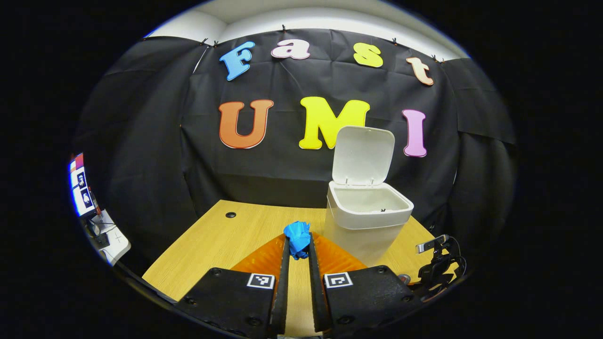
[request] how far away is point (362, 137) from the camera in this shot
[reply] Around 392 mm.
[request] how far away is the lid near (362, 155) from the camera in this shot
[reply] Around 418 mm.
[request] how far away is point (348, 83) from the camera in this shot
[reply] Around 646 mm.
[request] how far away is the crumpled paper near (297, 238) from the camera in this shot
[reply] Around 129 mm.
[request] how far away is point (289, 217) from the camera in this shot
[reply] Around 720 mm.
